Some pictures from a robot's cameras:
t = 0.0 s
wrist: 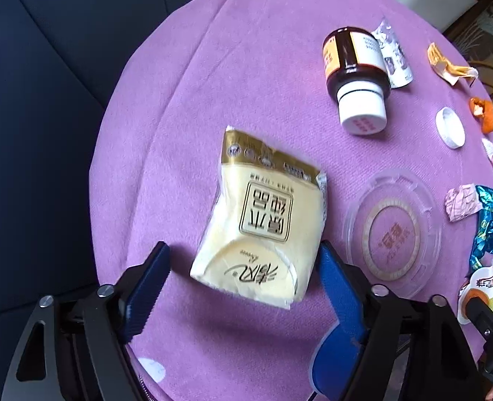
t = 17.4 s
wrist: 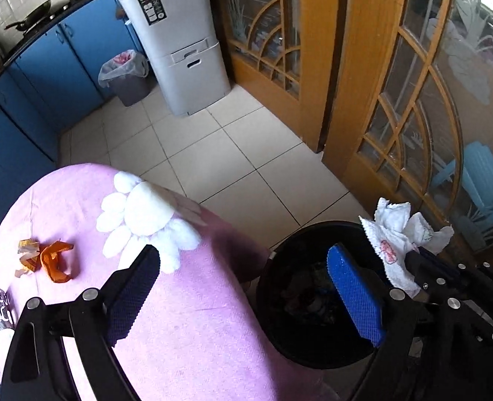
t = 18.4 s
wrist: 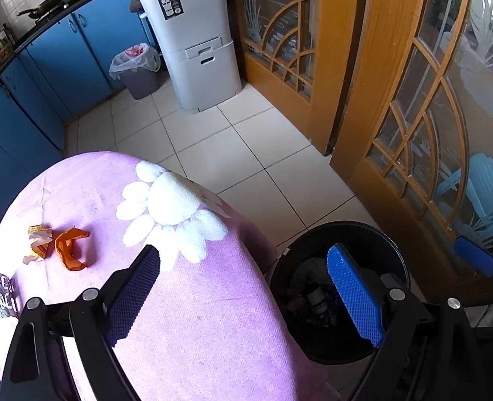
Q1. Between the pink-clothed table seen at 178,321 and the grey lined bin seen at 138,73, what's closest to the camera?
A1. the pink-clothed table

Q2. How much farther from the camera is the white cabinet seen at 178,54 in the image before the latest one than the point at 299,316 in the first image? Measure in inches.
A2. 26.6 in

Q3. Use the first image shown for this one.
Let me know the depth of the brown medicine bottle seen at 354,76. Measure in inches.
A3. 3.9 in

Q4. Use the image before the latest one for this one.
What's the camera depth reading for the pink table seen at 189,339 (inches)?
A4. 5.9 in

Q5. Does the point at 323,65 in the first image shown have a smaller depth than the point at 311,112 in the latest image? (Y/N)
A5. Y

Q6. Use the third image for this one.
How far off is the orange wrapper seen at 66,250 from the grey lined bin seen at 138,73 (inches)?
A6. 49.1 in

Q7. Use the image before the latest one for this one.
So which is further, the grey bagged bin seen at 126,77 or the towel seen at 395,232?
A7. the grey bagged bin

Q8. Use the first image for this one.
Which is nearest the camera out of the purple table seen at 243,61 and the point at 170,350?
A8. the point at 170,350

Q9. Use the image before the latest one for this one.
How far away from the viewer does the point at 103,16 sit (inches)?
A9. 30.5 in

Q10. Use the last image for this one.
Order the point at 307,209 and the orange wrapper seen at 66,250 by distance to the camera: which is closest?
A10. the orange wrapper seen at 66,250

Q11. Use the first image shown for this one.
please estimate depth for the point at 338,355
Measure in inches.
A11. 4.1 in

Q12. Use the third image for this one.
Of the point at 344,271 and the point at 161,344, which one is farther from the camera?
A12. the point at 161,344

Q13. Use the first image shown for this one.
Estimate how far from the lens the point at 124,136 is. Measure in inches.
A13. 4.7 in

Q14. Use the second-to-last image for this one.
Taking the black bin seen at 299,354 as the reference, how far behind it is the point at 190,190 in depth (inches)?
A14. 24.5 in

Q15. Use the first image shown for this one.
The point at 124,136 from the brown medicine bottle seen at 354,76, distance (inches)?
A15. 5.4 in

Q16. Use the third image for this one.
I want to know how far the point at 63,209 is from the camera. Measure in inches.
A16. 8.7 in

